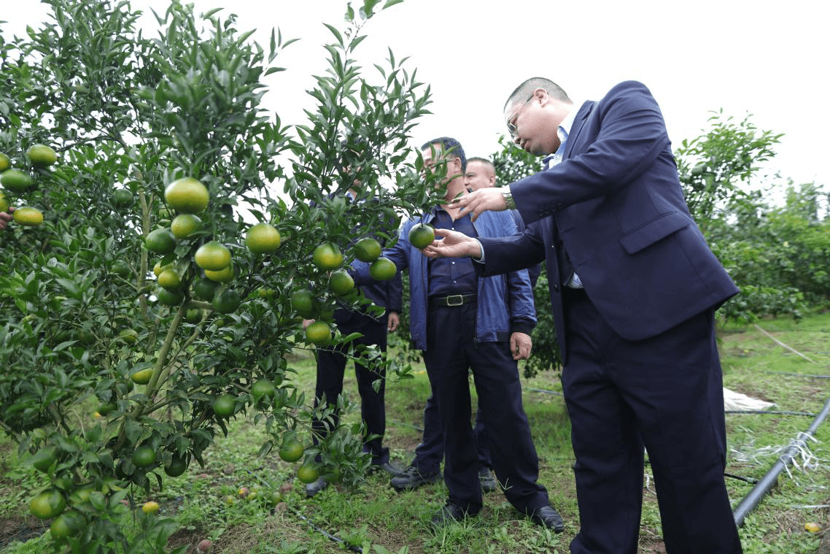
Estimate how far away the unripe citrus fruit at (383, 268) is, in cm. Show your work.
Edge pixels: (369, 269), (396, 269)
True size ≈ 9.1 cm
Apparent size = 396 - 369 = 27 px
Focal length ≈ 540 px
Distance from the camera = focal length * true size / apparent size = 540 * 9.1 / 27 = 182.0 cm
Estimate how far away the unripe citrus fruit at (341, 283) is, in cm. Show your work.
Edge pixels: (341, 269), (341, 295)
True size ≈ 8.2 cm
Apparent size = 295 - 269 = 26 px
Distance from the camera = focal length * true size / apparent size = 540 * 8.2 / 26 = 170.3 cm
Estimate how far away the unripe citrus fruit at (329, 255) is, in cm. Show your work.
Edge pixels: (312, 256), (342, 256)
True size ≈ 8.6 cm
Apparent size = 342 - 312 = 30 px
Distance from the camera = focal length * true size / apparent size = 540 * 8.6 / 30 = 154.8 cm
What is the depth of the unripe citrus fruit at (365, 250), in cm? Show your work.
Edge pixels: (353, 250), (381, 250)
True size ≈ 8.8 cm
Apparent size = 381 - 353 = 28 px
Distance from the camera = focal length * true size / apparent size = 540 * 8.8 / 28 = 169.7 cm
